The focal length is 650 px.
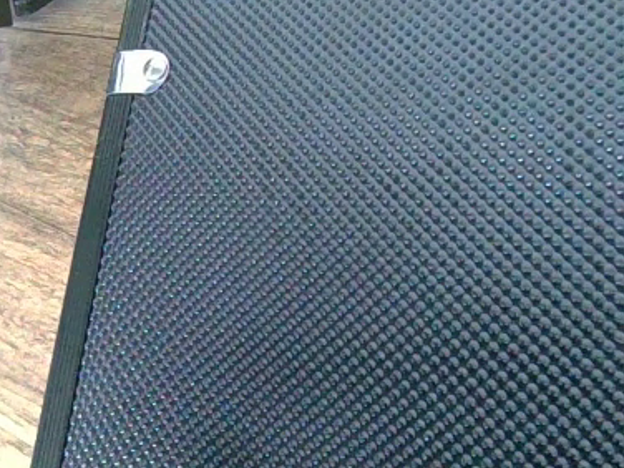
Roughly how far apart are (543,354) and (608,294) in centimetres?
1.4

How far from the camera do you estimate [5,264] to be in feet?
0.712

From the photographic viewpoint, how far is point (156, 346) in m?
0.123

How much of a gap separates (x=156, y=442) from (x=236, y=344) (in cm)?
2.4

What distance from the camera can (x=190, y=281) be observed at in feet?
0.416

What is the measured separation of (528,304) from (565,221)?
0.61 inches

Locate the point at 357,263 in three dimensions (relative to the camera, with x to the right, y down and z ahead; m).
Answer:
(0.008, 0.005, 0.120)

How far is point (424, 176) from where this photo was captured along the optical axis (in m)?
0.123

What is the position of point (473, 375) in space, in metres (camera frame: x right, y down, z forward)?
(0.026, 0.023, 0.109)

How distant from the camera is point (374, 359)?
11.3 cm

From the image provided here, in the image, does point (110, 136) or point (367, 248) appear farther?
point (110, 136)

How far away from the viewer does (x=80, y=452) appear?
0.119 meters

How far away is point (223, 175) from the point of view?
0.437 ft

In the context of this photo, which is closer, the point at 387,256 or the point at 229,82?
the point at 387,256

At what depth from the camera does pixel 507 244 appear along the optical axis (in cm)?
11.5

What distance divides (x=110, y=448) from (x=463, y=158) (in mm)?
85

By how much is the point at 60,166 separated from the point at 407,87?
0.470 ft

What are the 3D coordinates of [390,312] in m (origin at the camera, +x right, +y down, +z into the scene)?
(0.014, 0.014, 0.116)

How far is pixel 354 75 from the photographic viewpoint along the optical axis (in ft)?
0.437

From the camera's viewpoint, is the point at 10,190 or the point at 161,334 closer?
the point at 161,334

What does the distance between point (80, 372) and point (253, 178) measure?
2.07 inches

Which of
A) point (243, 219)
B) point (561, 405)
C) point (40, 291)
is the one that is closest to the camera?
point (561, 405)

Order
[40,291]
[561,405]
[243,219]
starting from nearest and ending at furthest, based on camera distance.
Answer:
[561,405]
[243,219]
[40,291]
